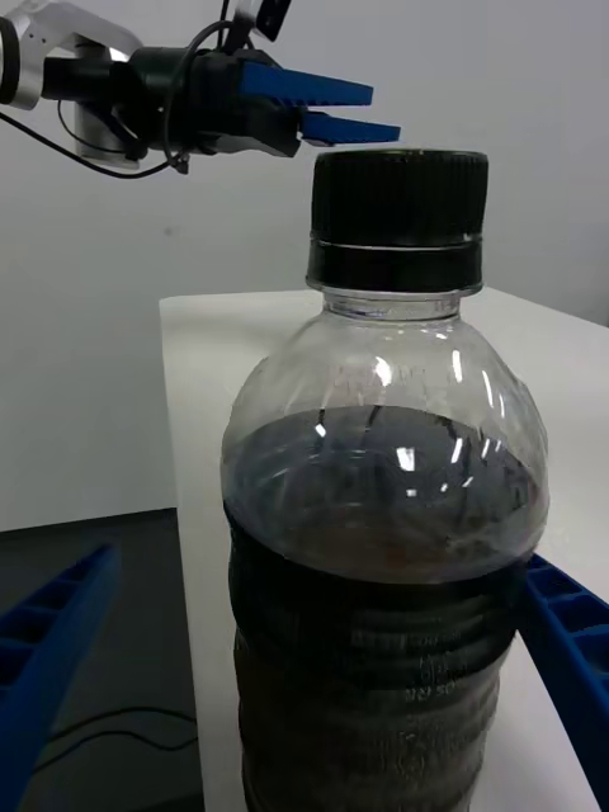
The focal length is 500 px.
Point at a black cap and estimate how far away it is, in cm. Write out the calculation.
Pixel: (392, 221)
Endpoints: (312, 216), (481, 224)
Span in the image = sqrt((481 - 312)**2 + (224 - 216)**2) = 169 px
True span ~ 2.9 cm
Distance from the camera = focal length * true span / span in the image = 500 * 2.9 / 169 = 8.6 cm
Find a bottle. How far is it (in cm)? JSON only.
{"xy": [386, 503], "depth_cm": 8.1}
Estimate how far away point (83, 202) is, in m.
1.143
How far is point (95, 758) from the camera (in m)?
0.927
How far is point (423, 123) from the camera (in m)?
1.283
